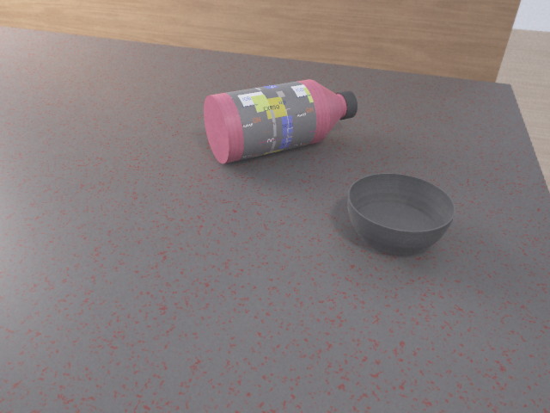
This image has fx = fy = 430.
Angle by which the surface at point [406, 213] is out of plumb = 90°
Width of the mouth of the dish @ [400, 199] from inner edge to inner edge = 0.08m
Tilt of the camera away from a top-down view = 55°
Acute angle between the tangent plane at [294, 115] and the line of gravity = 25°
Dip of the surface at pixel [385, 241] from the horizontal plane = 73°
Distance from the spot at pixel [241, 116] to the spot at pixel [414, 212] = 0.17m
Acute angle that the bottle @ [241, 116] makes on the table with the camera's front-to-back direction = 62°
